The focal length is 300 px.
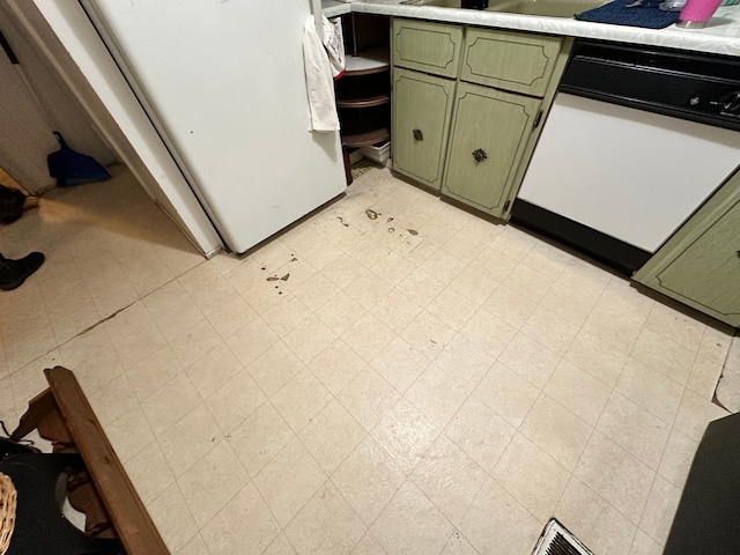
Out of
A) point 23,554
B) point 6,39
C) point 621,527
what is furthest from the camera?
point 6,39

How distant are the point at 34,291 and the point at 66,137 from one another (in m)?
1.26

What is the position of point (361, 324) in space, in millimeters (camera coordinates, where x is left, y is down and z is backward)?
(39, 210, -1339)

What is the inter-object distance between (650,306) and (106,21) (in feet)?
7.26

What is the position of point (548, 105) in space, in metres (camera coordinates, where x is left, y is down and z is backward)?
(-0.71, -0.68, -1.19)

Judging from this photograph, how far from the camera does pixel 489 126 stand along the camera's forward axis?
4.58ft

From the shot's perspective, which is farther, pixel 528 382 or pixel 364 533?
pixel 528 382

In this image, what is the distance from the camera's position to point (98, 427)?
98 cm

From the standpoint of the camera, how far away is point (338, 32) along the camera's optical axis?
1427 mm

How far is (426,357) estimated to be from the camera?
1225 millimetres

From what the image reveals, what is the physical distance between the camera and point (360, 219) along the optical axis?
5.96 ft

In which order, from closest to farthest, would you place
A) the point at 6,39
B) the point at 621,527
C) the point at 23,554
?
the point at 23,554 → the point at 621,527 → the point at 6,39

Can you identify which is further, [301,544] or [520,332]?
[520,332]

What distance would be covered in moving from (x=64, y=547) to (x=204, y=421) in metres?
0.46

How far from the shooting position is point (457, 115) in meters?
1.47

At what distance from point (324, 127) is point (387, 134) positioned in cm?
63

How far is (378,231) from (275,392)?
1.00 metres

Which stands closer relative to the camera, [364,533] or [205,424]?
[364,533]

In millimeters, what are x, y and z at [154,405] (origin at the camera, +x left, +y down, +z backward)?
(816, 483, -1132)

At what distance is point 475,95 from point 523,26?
1.01ft

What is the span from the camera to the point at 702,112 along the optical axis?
902mm

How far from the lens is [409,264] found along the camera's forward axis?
1562mm

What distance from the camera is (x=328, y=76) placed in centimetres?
136
